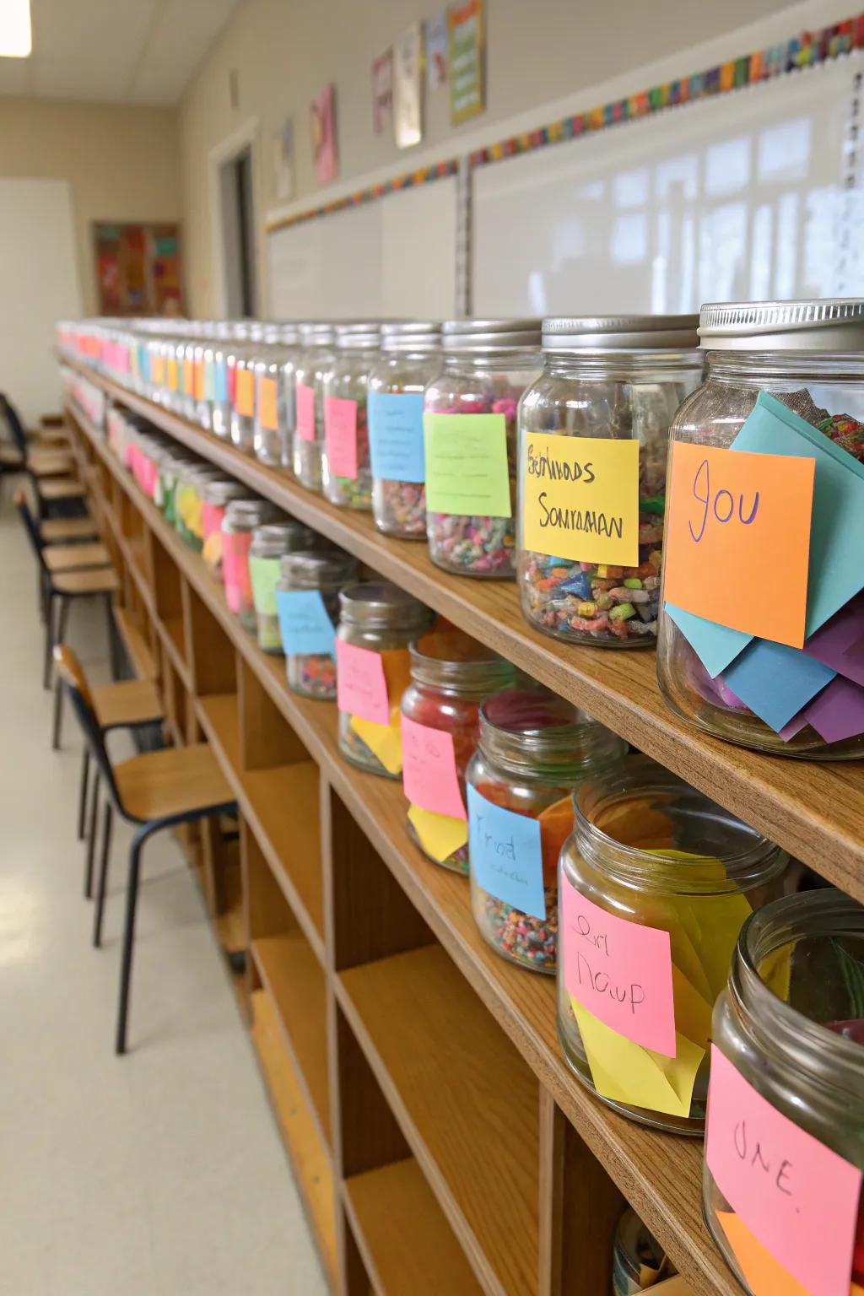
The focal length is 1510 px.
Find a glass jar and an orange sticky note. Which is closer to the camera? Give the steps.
Glass jar: pixel (651, 937), depth: about 81.2 cm
Orange sticky note: pixel (738, 541), depth: about 69.2 cm
Comparison: 69.2 < 81.2
Answer: orange sticky note
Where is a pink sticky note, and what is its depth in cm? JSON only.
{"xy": [619, 972], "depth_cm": 83.5}
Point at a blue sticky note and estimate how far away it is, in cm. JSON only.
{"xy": [505, 854], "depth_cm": 100.2}
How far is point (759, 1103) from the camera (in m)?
0.70
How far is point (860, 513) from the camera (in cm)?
65.1
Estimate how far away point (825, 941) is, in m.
0.80
